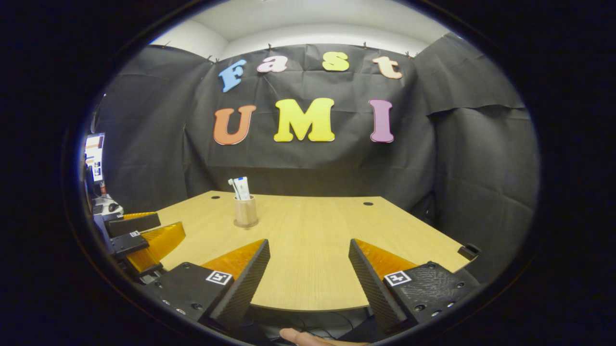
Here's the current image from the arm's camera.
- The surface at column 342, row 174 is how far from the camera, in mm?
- about 809 mm
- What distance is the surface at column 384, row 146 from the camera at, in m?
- about 0.752 m
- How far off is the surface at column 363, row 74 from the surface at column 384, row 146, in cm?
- about 58.5 cm
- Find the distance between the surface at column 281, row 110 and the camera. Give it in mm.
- about 828 mm
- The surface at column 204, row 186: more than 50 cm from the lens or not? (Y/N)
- Y
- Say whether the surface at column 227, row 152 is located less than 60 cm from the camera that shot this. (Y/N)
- N
